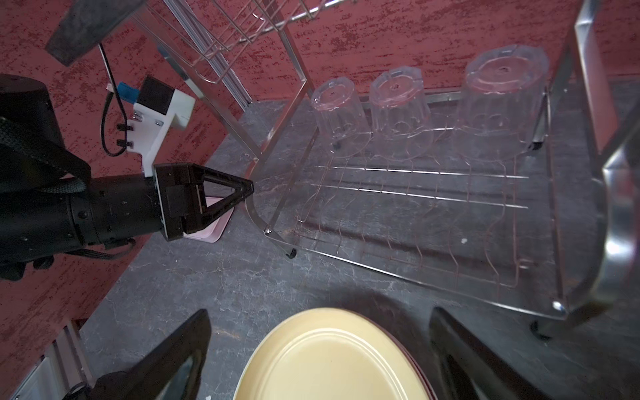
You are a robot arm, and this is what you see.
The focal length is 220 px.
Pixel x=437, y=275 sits 282 mm from the camera.
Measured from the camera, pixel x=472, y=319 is 246 mm away.
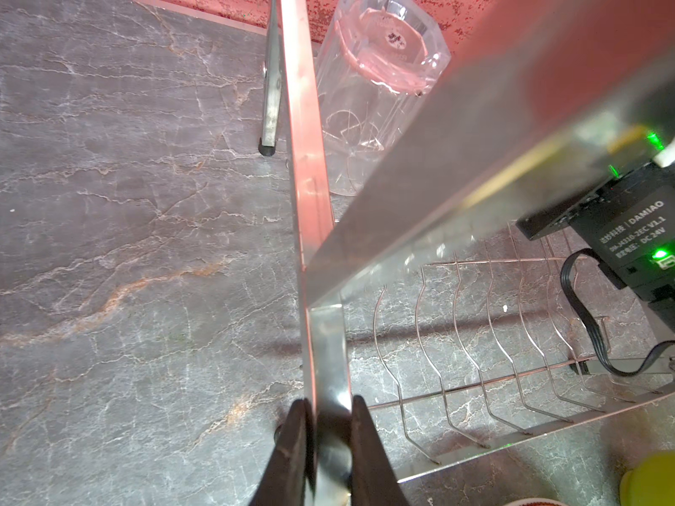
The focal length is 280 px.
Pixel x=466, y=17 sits 343 mm from the camera.
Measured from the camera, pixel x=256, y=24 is 329 mm away.
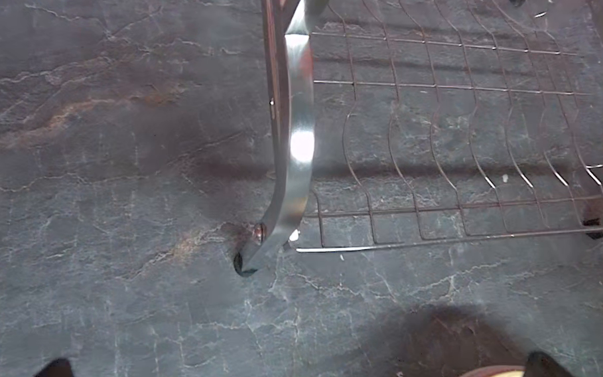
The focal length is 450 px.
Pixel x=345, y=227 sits 333 mm from the camera.
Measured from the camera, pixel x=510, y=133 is 408 mm away.
